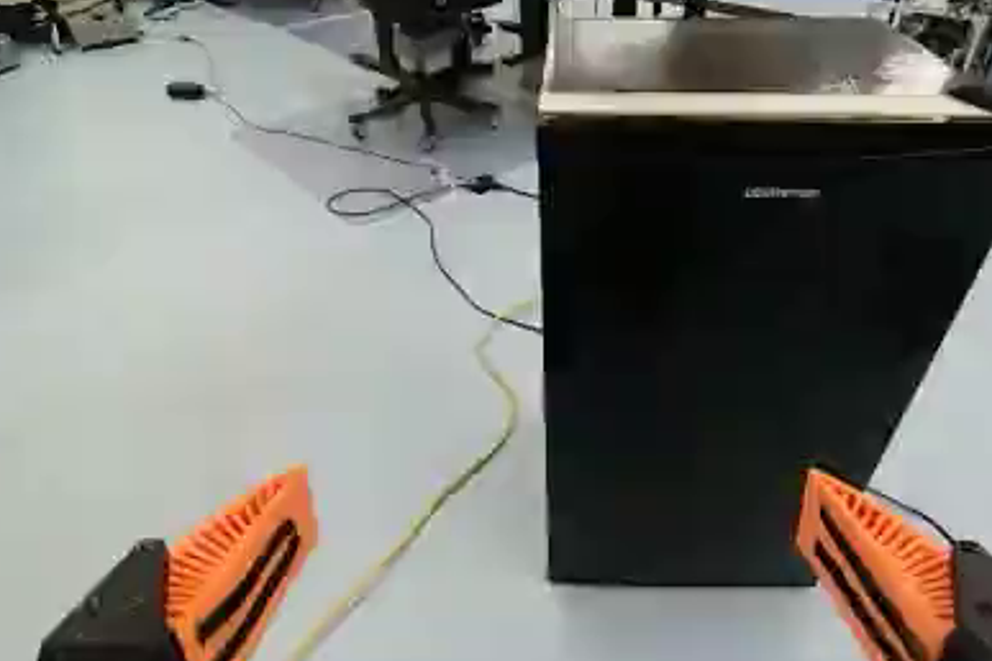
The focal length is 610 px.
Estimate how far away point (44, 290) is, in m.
1.77
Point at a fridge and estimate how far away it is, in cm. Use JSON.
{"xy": [767, 347], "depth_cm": 69.0}
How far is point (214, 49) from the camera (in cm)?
376.5
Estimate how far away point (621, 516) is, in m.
0.91
